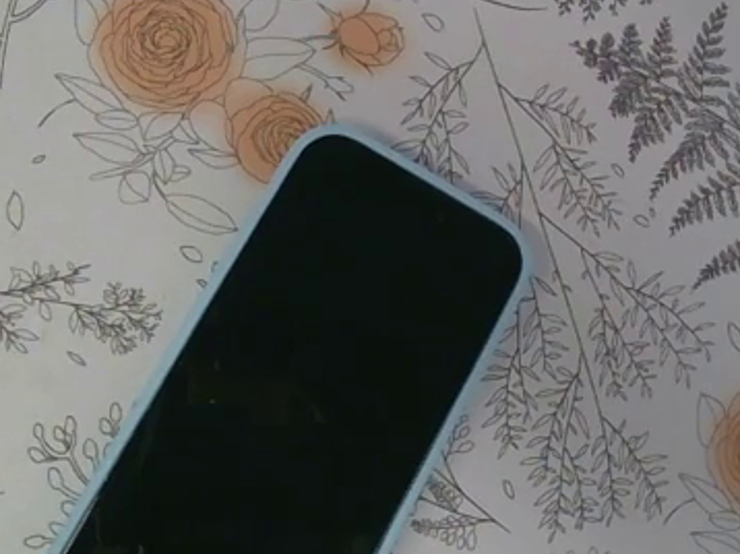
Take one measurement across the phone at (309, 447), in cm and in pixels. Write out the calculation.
Physical span: about 7.6 cm
Edges: (163, 362), (409, 506)
Span in pixels = sqrt((409 - 163)^2 + (506 - 362)^2) = 285 px
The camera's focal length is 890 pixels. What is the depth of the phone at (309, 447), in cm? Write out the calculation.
Depth = focal length * physical span / span in pixels = 890 * 7.6 / 285 = 23.7 cm
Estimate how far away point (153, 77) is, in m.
0.246
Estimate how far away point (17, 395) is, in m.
0.230
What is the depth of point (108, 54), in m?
0.244
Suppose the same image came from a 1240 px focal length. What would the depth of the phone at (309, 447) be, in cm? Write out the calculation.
Depth = focal length * physical span / span in pixels = 1240 * 7.6 / 285 = 33.1 cm
